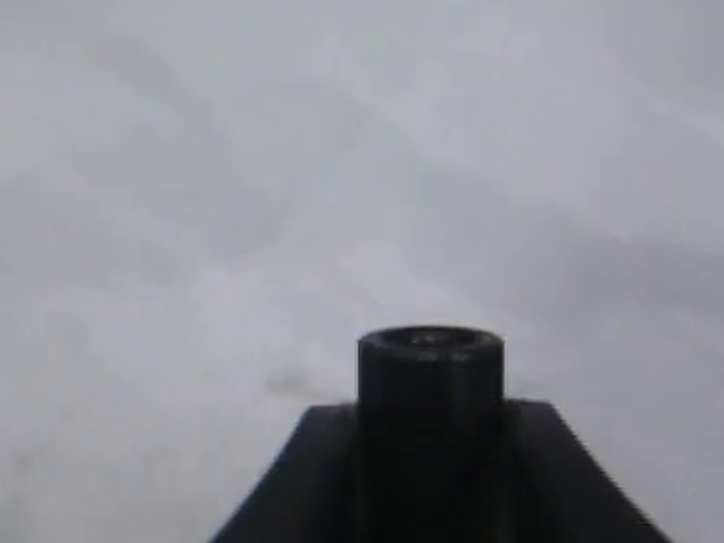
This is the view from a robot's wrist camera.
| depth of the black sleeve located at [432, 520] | 4.2 inches |
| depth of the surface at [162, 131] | 18.5 inches |
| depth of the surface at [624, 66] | 26.0 inches |
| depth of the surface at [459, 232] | 19.3 inches |
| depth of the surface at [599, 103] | 25.0 inches |
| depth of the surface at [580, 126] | 23.9 inches |
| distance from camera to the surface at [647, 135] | 24.6 inches |
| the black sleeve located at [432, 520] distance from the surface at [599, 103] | 22.4 inches |
